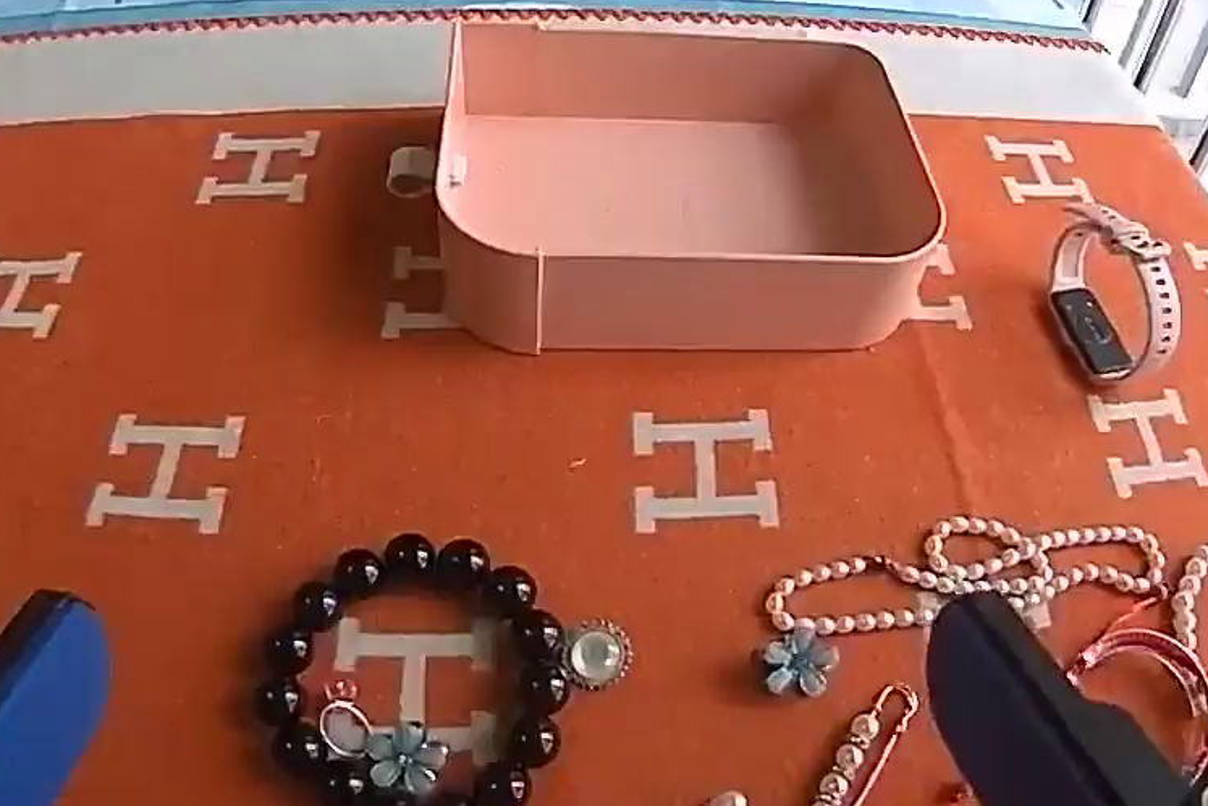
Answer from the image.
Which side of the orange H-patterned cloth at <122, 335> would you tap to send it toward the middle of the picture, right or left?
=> left
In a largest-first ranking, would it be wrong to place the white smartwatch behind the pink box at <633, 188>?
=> no
